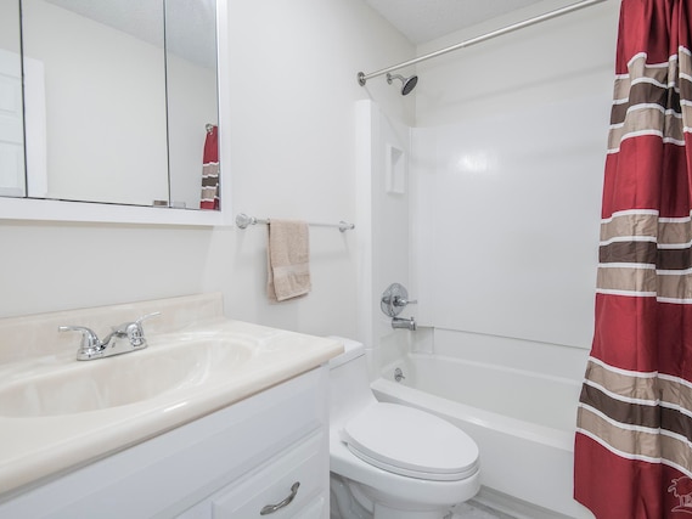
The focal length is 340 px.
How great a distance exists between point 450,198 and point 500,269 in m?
0.54

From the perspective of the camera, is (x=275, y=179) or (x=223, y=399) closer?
(x=223, y=399)

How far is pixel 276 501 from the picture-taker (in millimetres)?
710

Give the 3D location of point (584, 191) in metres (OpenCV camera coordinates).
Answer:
(1.25, -0.36, 1.79)

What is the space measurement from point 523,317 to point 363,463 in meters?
1.32

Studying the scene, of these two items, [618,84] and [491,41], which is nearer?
[618,84]

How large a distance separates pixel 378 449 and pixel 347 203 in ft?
3.70

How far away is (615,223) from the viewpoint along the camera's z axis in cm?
112

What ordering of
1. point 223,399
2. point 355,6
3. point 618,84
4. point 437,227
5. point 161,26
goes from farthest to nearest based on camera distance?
point 437,227 > point 355,6 > point 618,84 > point 161,26 > point 223,399

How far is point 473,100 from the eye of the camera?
2.14 metres

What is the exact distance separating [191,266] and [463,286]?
5.33 ft

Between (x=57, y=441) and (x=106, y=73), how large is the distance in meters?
0.92

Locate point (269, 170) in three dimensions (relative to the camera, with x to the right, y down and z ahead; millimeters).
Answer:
(-300, -349, 1350)

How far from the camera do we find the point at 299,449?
76 cm

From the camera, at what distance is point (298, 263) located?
1.39 metres

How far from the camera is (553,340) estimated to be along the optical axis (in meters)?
1.87

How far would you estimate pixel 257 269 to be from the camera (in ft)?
4.32

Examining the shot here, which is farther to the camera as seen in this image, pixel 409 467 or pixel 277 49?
pixel 277 49

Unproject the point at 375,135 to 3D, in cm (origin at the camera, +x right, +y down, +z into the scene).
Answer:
(16, -66, 183)

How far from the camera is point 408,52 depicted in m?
2.27

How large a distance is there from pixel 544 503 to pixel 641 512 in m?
0.30

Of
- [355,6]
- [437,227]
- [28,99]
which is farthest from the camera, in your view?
[437,227]

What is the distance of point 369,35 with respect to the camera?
1904 millimetres
